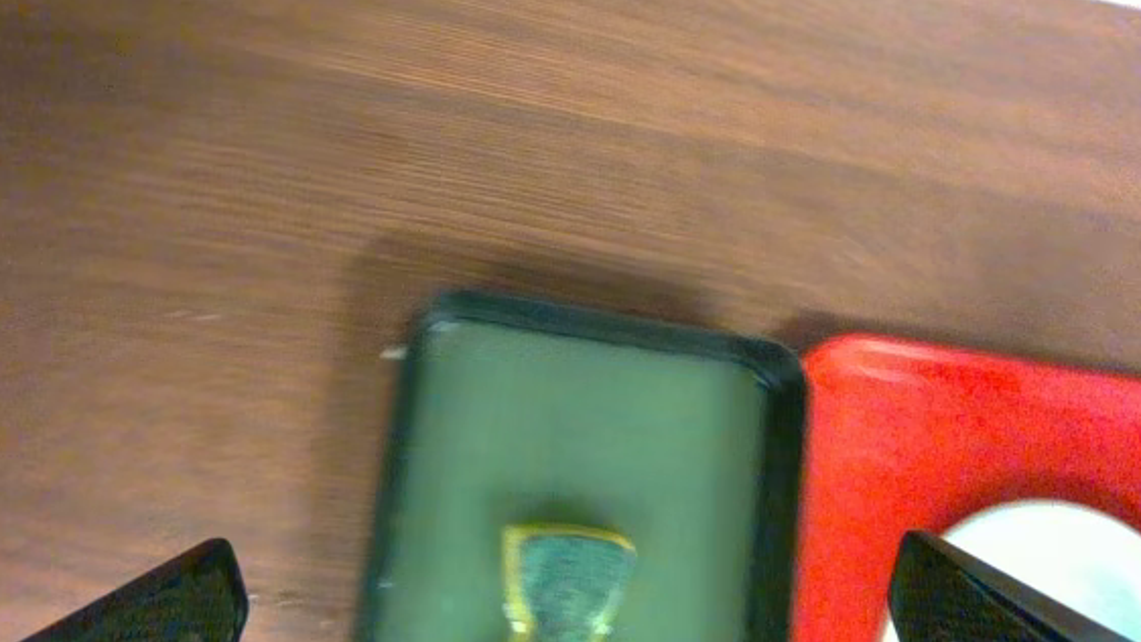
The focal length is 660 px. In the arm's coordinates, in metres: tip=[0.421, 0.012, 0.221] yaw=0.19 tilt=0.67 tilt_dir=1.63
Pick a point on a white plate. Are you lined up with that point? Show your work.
White plate: at (1054, 543)
Where the gripper would land, going straight down: (519, 507)
Gap right in the picture ≈ 0.279 m
Gap up in the picture ≈ -0.018 m
Picture right, in the arm's axes = (cos(yaw), sin(yaw)) = (cos(0.19), sin(0.19)) = (0.982, 0.189)
Picture up, in the arm's axes = (-sin(yaw), cos(yaw)) = (-0.189, 0.982)
Move = gap right × picture right + gap up × picture up = 0.279 × (0.982, 0.189) + (-0.018) × (-0.189, 0.982) = (0.277, 0.035) m
New position = tip + move = (0.421, 0.012) + (0.277, 0.035) = (0.698, 0.047) m
Length of the move = √(0.277² + 0.035²) = 0.279 m
Lined up (within 0.02 m)? 0.279 ≥ 0.02, so no
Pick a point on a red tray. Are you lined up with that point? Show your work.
Red tray: at (957, 431)
Where the gripper would land, going straight down: (519, 507)
Gap right in the picture ≈ 0.233 m
Gap up in the picture ≈ 0.040 m
Picture right, in the arm's axes = (cos(yaw), sin(yaw)) = (cos(0.19), sin(0.19)) = (0.982, 0.189)
Picture up, in the arm's axes = (-sin(yaw), cos(yaw)) = (-0.189, 0.982)
Move = gap right × picture right + gap up × picture up = 0.233 × (0.982, 0.189) + 0.040 × (-0.189, 0.982) = (0.221, 0.083) m
New position = tip + move = (0.421, 0.012) + (0.221, 0.083) = (0.642, 0.095) m
Length of the move = √(0.221² + 0.083²) = 0.236 m
Lined up (within 0.02 m)? 0.236 ≥ 0.02, so no
